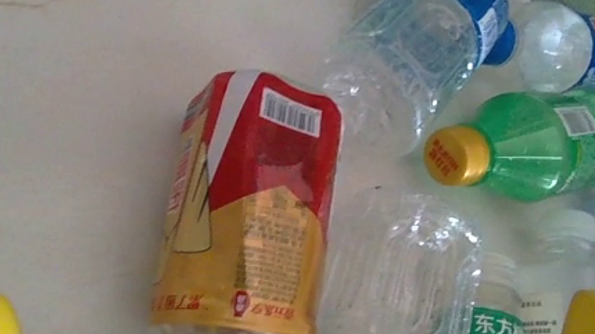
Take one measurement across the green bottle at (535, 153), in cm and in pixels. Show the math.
Real span: about 5.6 cm
Endpoints: (532, 93), (538, 198)
Span in pixels = sqrt((538 - 532)^2 + (198 - 93)^2) = 105 px
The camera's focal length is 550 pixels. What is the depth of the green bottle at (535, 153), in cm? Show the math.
Distance = focal length * real span / span in pixels = 550 * 5.6 / 105 = 29.3 cm
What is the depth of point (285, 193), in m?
0.183
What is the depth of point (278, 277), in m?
0.172
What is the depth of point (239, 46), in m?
0.268
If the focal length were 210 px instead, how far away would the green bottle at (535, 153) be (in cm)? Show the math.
Distance = focal length * real span / span in pixels = 210 * 5.6 / 105 = 11.2 cm
